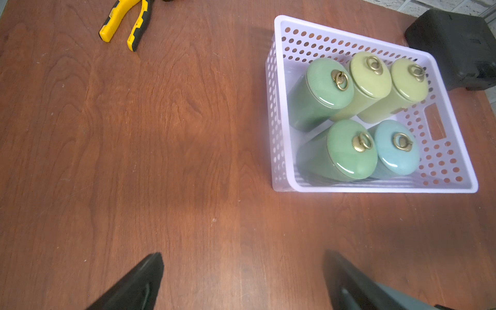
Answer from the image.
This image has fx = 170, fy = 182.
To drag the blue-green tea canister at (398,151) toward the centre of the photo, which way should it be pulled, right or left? left
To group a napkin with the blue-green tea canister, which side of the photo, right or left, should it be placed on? right
